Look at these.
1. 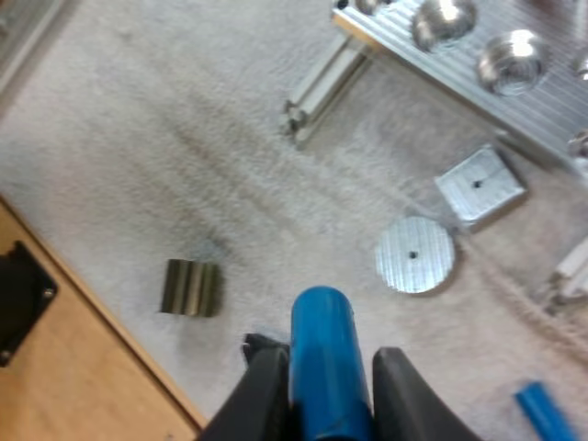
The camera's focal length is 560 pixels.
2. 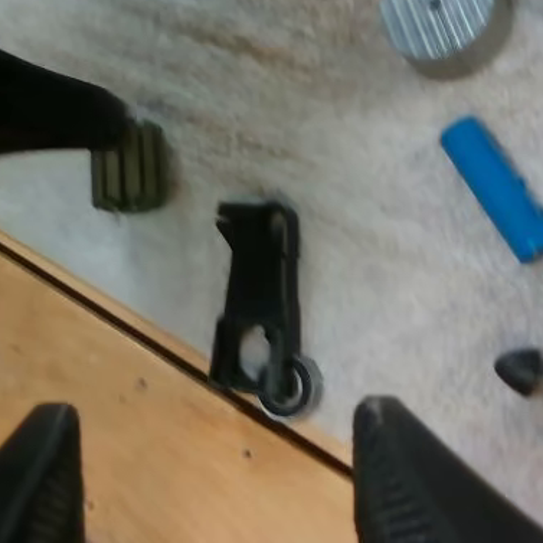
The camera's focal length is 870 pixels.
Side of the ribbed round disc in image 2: right.
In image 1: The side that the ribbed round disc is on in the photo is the right.
